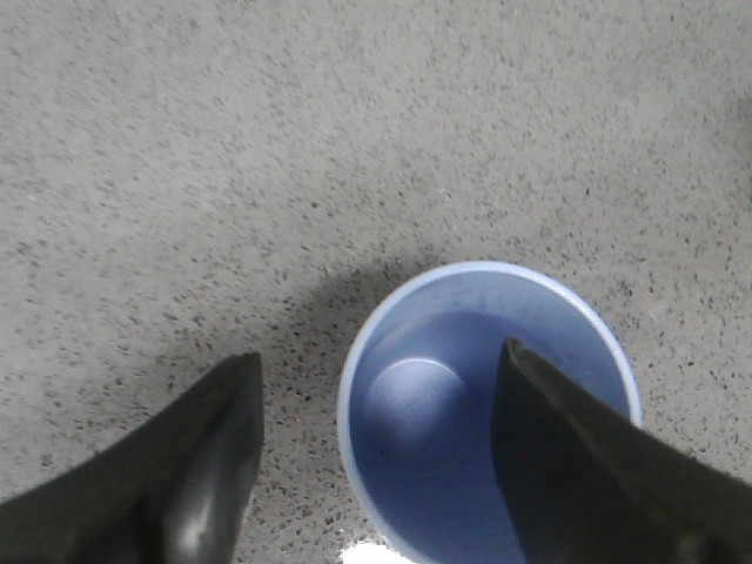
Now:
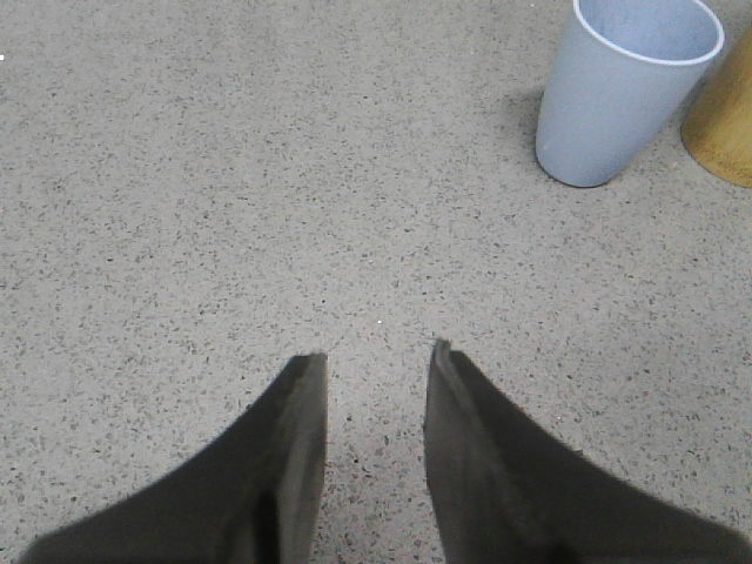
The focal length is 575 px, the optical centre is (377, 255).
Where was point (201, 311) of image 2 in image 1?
out of view
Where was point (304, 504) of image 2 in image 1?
on the gripper
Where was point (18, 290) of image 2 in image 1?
out of view
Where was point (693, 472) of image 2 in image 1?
out of view
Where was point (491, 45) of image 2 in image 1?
[498, 74]
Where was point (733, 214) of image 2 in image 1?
out of view
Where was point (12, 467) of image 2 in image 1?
out of view
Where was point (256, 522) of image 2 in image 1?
on the gripper
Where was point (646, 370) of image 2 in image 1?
out of view
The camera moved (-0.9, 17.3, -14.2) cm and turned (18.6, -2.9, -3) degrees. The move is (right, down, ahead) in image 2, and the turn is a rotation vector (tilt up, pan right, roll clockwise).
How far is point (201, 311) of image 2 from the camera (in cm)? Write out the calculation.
Same point in image 1: out of view, so can't triangulate
Estimated depth ~ 29.9 cm
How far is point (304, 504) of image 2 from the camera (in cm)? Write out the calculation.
Same point in image 1: it moves with the camera, so can't triangulate
Estimated depth ~ 9.6 cm
